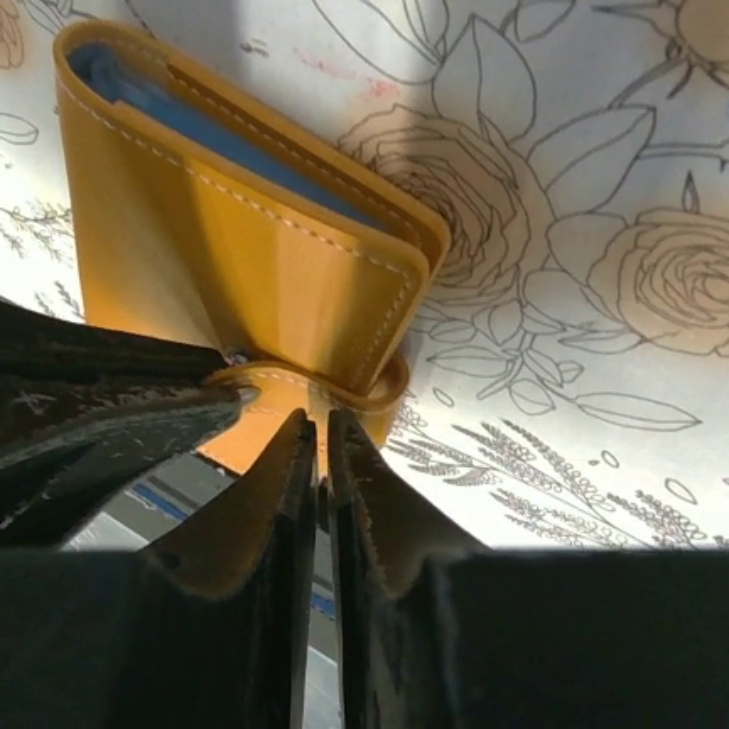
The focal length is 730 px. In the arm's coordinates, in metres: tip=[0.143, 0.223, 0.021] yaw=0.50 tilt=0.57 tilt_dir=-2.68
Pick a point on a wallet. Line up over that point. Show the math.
Wallet: at (262, 255)
Spot straight below the gripper: (325, 417)
Offset right in the picture ≈ -0.013 m
Offset up in the picture ≈ 0.039 m
Picture right, in the arm's axes = (cos(yaw), sin(yaw)) = (cos(0.50), sin(0.50)) = (0.878, 0.479)
Picture up, in the arm's axes = (-sin(yaw), cos(yaw)) = (-0.479, 0.878)
Move = offset right × picture right + offset up × picture up = -0.013 × (0.878, 0.479) + 0.039 × (-0.479, 0.878) = (-0.030, 0.028) m
New position = tip + move = (0.143, 0.223) + (-0.030, 0.028) = (0.113, 0.251) m
Distance to move = √((-0.030)² + 0.028²) = 0.041 m
Lined up already (within 0.02 m)? 0.041 ≥ 0.02, so no
